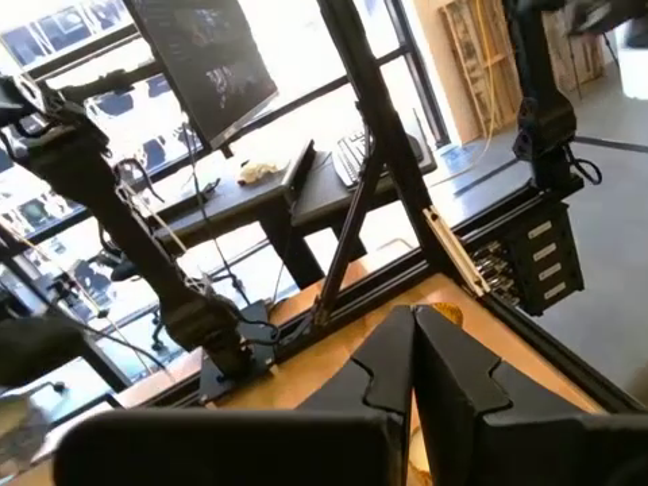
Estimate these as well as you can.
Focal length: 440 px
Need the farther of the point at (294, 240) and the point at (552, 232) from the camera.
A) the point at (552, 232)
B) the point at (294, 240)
B
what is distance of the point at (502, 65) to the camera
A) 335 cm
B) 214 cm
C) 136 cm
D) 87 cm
A
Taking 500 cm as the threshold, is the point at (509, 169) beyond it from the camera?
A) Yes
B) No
B
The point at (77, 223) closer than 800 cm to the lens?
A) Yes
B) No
A
